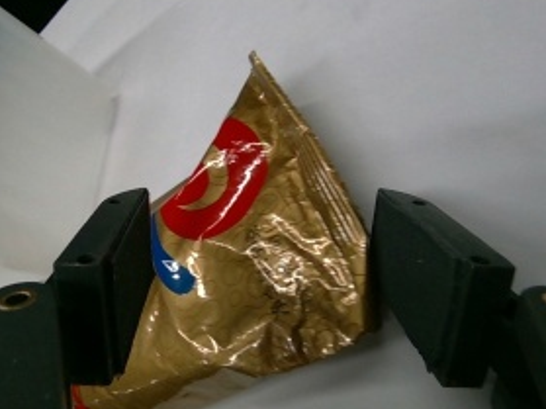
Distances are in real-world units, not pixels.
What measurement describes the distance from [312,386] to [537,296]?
0.066 m

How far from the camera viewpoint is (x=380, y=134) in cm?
13.1

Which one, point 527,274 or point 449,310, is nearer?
point 449,310

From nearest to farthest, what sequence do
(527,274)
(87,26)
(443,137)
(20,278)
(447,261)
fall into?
(447,261) → (527,274) → (443,137) → (20,278) → (87,26)

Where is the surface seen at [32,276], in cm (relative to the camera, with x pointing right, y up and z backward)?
(-13.4, -4.1, -22.2)

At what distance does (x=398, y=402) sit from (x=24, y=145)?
20.0 cm

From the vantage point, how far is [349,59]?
150 mm

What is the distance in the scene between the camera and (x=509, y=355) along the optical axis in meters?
0.069

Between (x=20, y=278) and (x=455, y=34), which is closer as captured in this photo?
(x=455, y=34)

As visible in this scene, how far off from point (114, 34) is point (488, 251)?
0.325 metres

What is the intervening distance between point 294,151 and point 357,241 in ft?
0.092

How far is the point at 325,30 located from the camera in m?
0.163

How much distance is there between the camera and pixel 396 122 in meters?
0.129

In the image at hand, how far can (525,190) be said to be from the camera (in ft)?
0.335

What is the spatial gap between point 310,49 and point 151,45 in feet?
0.461

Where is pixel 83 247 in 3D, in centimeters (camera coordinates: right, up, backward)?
(-3.5, -0.8, -7.4)

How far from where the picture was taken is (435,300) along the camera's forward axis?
7.6 cm

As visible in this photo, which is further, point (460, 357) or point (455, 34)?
point (455, 34)

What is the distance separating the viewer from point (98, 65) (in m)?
0.317

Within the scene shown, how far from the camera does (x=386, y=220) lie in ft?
0.300

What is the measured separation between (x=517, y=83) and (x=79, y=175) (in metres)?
0.206

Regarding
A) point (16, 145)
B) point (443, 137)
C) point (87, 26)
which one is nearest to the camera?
point (443, 137)

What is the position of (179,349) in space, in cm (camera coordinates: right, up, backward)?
(-2.3, -3.5, -10.0)
